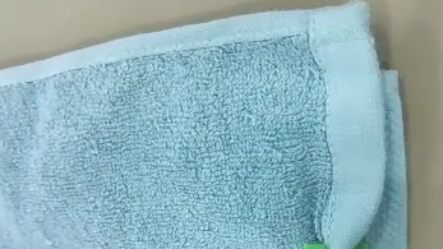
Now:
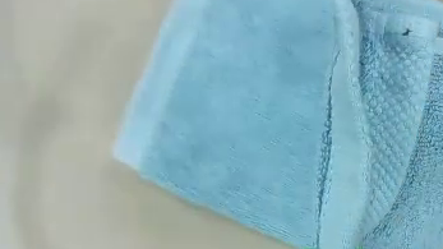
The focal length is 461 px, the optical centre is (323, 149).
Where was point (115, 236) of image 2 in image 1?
out of view
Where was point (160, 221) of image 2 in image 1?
out of view
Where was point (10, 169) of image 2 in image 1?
out of view
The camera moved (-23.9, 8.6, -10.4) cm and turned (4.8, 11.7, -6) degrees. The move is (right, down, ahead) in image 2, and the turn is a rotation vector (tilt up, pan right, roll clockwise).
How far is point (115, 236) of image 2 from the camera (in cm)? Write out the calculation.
Match in image 1: out of view, so can't triangulate
Depth ≈ 29.0 cm
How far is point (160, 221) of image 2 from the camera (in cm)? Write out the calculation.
Match in image 1: out of view, so can't triangulate
Depth ≈ 28.6 cm
